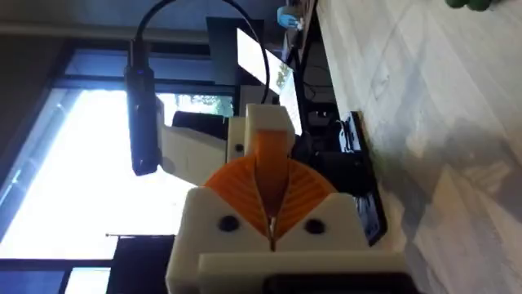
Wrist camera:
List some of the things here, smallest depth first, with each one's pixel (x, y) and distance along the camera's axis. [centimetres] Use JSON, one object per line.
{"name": "computer monitor", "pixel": [282, 82], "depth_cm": 102.8}
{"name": "light blue object", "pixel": [288, 17], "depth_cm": 142.7}

